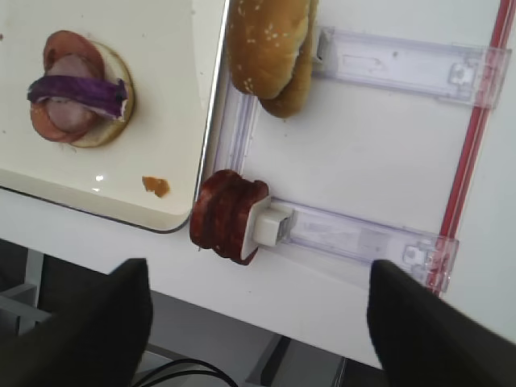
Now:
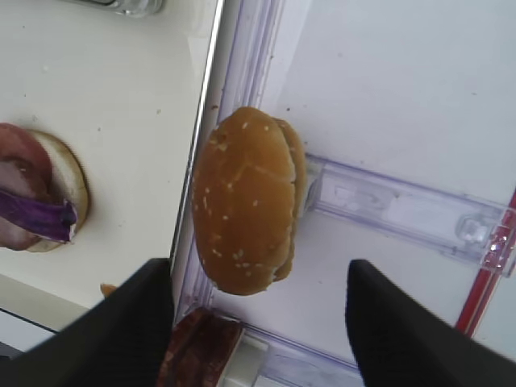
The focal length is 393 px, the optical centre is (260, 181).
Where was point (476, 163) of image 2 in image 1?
[458, 15]
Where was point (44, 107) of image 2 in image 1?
[98, 24]
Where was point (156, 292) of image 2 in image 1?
on the gripper
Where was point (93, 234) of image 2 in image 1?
[136, 131]
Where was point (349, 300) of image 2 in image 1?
on the gripper
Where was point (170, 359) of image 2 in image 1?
[209, 200]
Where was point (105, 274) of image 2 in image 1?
[146, 168]
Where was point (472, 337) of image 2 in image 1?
[473, 174]
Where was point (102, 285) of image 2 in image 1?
[143, 177]
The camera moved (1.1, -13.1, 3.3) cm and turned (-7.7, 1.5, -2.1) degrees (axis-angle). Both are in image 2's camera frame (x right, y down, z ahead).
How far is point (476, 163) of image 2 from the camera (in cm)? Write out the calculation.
In image 1: (458, 15)
Lens distortion: small
With the camera's turn undone = (458, 15) rotated by (7.7, -1.5, 2.1) degrees = (465, -41)
Disparity in y = -41 - 163 = -204 px
Pixels from centre = -41 - 181 = -222 px
Depth = (focal length × move down - pixels from centre × move ahead) / disparity = (393 × (-13.1) - (-222) × 3.3) / (-204) = (-5148.3 - (-732.6)) / (-204) = -4415.7 / (-204) = 21.6 cm
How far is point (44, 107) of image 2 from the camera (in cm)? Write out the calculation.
In image 1: (98, 24)
Lens distortion: small
With the camera's turn undone = (98, 24) rotated by (7.7, -1.5, 2.1) degrees = (82, -50)
Disparity in y = -50 - 107 = -157 px
Pixels from centre = -50 - 181 = -231 px
Depth = (focal length × move down - pixels from centre × move ahead) / disparity = (393 × (-13.1) - (-231) × 3.3) / (-157) = (-5148.3 - (-762.3)) / (-157) = -4386 / (-157) = 27.9 cm
